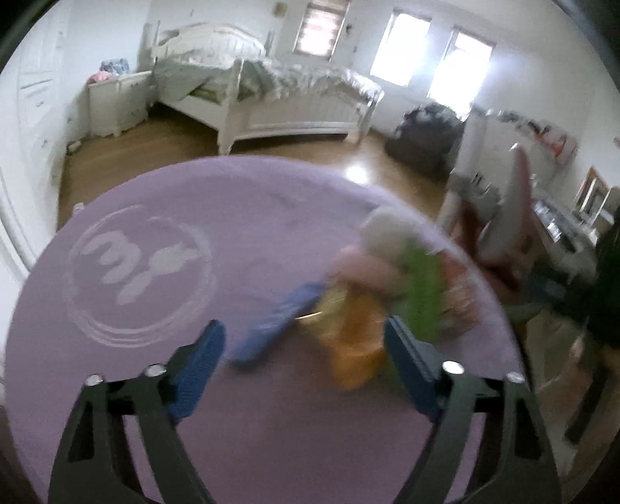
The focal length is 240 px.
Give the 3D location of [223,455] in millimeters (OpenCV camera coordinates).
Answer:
(-49, 115, 101)

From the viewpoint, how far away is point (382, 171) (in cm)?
220.8

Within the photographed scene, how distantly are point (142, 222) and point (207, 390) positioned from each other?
0.175 metres

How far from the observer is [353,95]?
1987 mm

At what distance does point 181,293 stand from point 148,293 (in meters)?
0.029

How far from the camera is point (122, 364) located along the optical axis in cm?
11.5

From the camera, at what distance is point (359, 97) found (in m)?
2.083

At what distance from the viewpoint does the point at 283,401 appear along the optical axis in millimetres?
136

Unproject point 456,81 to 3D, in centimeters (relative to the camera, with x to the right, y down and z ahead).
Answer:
(213.8, -253.6, 217.1)

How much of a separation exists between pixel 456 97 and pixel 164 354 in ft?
12.786

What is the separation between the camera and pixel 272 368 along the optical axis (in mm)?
150

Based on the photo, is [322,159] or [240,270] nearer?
[240,270]

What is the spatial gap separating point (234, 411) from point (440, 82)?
398.3 centimetres

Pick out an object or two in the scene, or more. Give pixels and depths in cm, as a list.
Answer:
- long green box [424,287]: 19.8 cm
- wooden floor [128,167]: 125.3 cm
- round desk [129,358]: 12.0 cm
- orange packet [355,349]: 14.6 cm
- pale swirled logo [136,271]: 16.5 cm
- white bed [295,105]: 159.6 cm

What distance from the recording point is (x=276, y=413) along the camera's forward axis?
12.9cm

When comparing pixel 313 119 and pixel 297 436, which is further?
pixel 313 119

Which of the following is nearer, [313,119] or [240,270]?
[240,270]

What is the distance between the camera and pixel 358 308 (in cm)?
18.2
